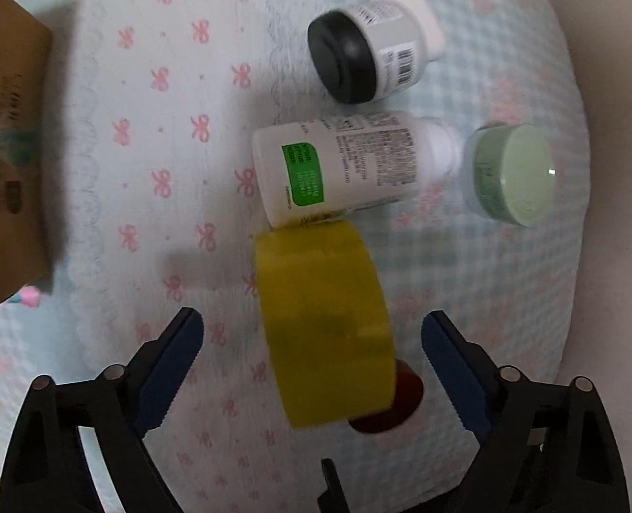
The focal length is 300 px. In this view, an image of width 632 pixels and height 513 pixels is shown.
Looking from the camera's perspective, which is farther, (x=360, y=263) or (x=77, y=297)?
(x=77, y=297)

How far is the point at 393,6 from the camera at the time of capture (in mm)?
106

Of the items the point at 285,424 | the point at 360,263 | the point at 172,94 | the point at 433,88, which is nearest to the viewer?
the point at 360,263

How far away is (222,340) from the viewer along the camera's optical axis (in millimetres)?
156

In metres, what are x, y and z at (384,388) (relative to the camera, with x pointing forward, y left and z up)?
(0.097, -0.025, -0.048)

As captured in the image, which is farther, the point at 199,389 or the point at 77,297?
the point at 199,389

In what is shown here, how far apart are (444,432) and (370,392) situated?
199 mm

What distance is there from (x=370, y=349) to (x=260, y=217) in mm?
87

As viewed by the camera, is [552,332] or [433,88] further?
[552,332]

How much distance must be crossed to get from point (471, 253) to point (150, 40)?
24.1cm

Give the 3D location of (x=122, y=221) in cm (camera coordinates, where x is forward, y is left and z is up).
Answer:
(13.0, 10.1, 1.7)

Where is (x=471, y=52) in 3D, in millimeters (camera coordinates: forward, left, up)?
(154, -114, 146)

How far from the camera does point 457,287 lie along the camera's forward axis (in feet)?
0.613

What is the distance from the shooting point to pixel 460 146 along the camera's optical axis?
0.165m

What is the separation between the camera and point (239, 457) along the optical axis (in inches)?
6.94

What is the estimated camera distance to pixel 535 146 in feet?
0.487

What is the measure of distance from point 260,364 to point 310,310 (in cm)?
8.9

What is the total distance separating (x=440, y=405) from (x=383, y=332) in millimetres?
175

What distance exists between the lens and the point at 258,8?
0.120 meters

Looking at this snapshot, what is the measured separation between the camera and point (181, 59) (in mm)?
118

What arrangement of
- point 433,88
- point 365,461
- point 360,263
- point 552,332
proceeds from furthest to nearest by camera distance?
point 552,332 → point 365,461 → point 433,88 → point 360,263

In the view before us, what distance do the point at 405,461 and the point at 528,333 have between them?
16.9cm

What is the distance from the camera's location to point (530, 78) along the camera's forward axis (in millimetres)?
173
